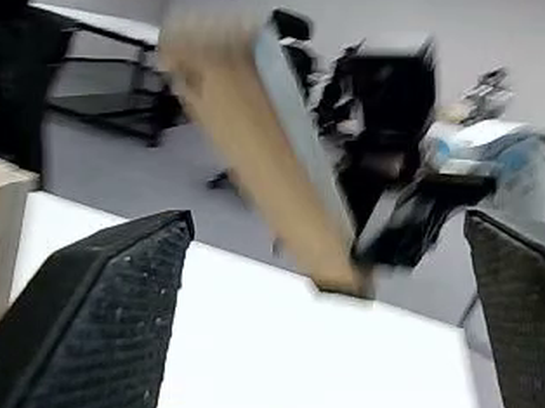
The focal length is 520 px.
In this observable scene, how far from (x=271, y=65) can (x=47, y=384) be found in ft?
0.367

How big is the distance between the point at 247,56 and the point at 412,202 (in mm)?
112

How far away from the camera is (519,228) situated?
0.255 feet

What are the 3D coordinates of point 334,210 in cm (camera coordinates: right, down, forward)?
(2.4, 0.3, 20.1)

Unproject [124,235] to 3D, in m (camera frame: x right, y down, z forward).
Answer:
(-0.023, 0.005, 0.083)

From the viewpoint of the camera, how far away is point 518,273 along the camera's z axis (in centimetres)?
7.3

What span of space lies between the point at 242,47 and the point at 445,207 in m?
0.130

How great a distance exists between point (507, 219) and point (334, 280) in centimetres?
15.1

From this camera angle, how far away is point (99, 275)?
7.1cm

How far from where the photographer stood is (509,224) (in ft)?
0.265

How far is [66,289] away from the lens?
0.069 meters

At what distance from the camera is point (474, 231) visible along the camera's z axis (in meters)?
0.091

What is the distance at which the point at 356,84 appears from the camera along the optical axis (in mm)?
241

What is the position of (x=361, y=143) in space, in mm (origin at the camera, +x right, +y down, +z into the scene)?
(42, -29, 244)

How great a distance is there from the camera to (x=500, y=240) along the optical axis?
80mm

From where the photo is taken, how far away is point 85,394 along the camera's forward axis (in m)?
0.066
